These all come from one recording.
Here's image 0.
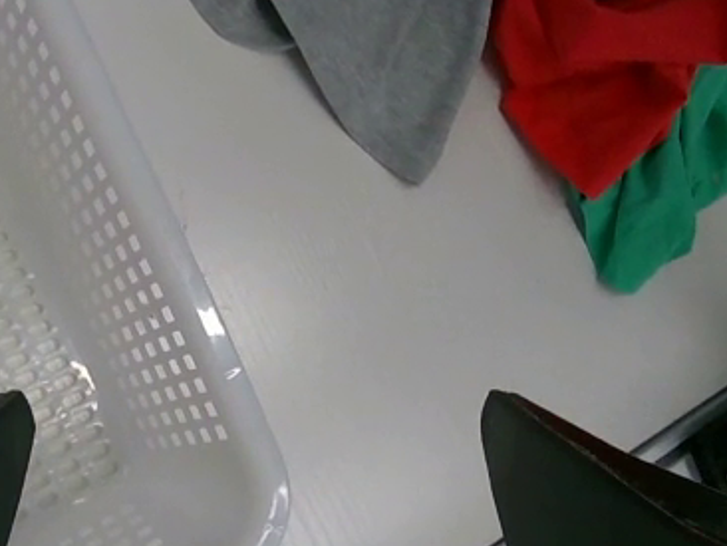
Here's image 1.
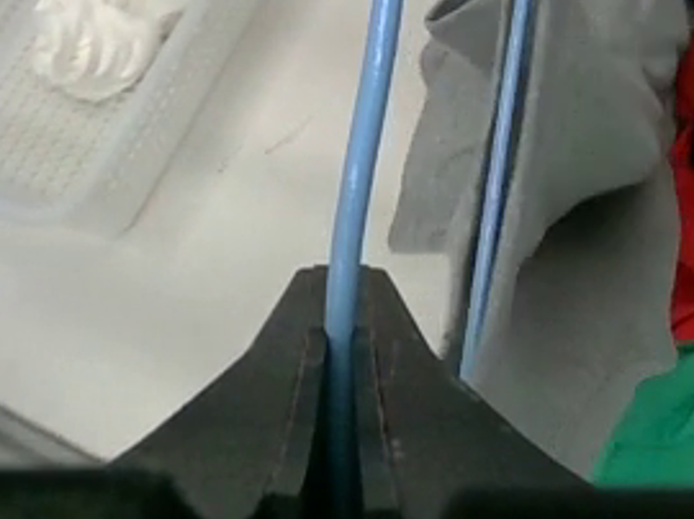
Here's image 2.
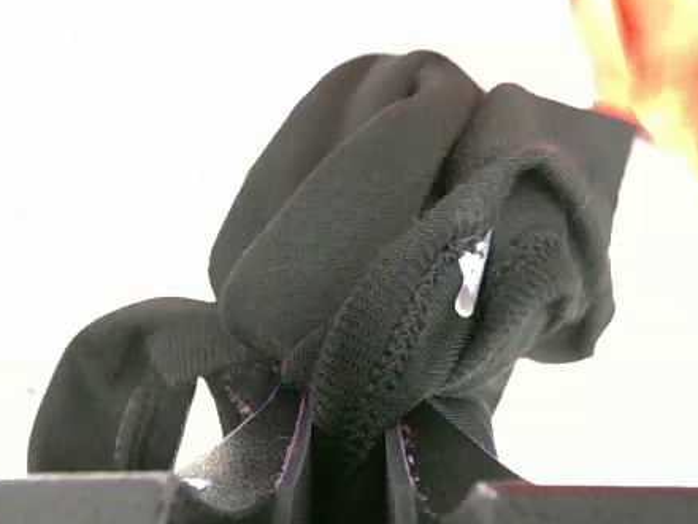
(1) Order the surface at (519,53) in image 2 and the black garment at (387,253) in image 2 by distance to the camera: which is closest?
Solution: The black garment at (387,253) in image 2.
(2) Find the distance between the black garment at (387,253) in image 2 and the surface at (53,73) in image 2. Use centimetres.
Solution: 36.1 centimeters.
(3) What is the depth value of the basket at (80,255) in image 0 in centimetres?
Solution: 33.9 centimeters.
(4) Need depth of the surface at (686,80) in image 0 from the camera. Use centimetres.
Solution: 48.3 centimeters.
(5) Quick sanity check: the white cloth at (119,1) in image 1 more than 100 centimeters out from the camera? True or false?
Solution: False.
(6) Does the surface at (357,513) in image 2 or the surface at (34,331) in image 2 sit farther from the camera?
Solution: The surface at (34,331) in image 2.
